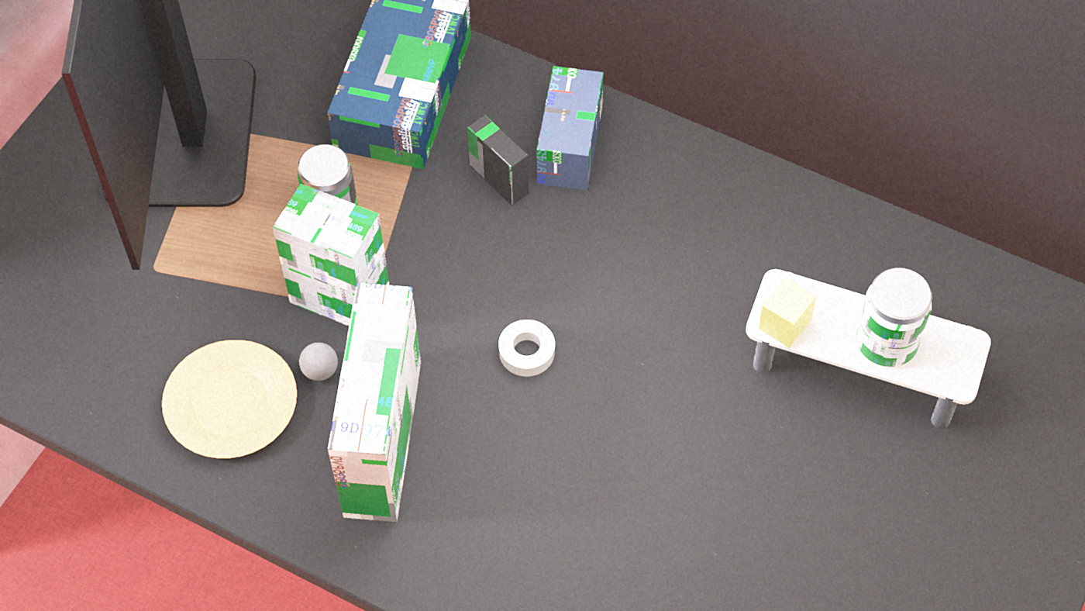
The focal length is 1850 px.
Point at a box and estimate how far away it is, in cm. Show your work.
Location: (400, 79)
Endpoints: (349, 56), (450, 92)
Apparent size = √((450 - 349)² + (92 - 56)²) = 107 px
Real size ≈ 12.9 cm
Depth = focal length × real size / apparent size = 1850 × 12.9 / 107 = 223.0 cm
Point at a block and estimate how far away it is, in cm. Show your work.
Location: (787, 312)
Endpoints: (771, 336), (802, 287)
Apparent size = √((802 - 771)² + (336 - 287)²) = 58 px
Real size ≈ 6.4 cm
Depth = focal length × real size / apparent size = 1850 × 6.4 / 58 = 204.1 cm
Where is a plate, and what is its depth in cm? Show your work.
Location: (229, 398)
Endpoints: (165, 420), (293, 377)
Apparent size = √((293 - 165)² + (420 - 377)²) = 135 px
Real size ≈ 14.8 cm
Depth = focal length × real size / apparent size = 1850 × 14.8 / 135 = 202.8 cm
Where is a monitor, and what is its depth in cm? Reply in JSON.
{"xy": [127, 105], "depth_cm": 195.5}
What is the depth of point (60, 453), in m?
2.063
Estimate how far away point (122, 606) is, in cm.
270.8
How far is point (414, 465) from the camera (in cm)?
202.7
